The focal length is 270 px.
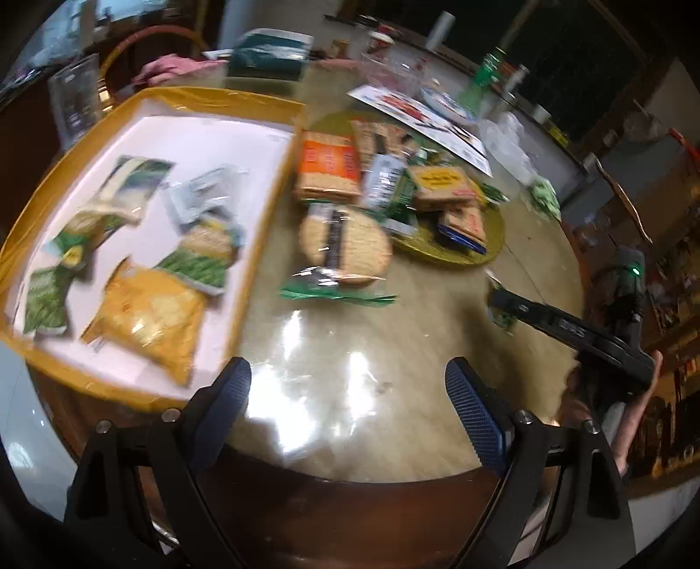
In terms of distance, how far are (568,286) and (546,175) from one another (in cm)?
140.0

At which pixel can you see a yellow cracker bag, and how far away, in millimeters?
(153, 315), 115 millimeters

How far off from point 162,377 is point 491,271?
0.368 m

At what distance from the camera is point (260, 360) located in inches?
7.22

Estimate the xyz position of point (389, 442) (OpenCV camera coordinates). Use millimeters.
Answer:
(33, 119, 184)

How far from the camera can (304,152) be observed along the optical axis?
0.766 ft

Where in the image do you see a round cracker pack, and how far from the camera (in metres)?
(346, 245), 0.198 metres

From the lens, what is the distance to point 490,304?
0.750 feet

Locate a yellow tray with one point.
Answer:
[210,94]

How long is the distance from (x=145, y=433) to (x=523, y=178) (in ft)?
2.379

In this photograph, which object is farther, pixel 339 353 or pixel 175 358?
pixel 339 353

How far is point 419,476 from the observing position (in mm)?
175

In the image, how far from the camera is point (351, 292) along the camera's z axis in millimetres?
188

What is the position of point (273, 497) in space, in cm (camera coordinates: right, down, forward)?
(-5.0, 14.1, 13.8)

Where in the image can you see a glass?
(77, 96)

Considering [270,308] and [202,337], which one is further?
[270,308]

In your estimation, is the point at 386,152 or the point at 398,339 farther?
the point at 386,152

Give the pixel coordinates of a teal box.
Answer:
(267, 57)

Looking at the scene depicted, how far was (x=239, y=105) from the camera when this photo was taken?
238 millimetres

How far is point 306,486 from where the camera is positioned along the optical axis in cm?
14.9

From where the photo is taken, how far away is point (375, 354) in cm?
21.7

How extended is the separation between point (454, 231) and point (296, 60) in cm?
38.9
